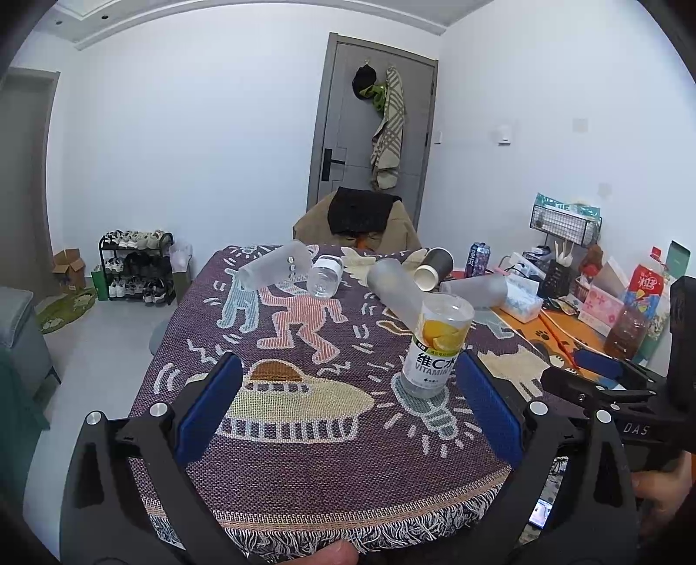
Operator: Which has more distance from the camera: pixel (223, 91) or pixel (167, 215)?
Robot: pixel (167, 215)
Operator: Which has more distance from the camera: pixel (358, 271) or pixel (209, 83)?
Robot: pixel (209, 83)
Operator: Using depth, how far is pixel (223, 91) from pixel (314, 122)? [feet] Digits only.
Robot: 2.4
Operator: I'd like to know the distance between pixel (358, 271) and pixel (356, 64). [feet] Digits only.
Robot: 5.7
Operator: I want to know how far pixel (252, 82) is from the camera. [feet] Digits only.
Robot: 4.6
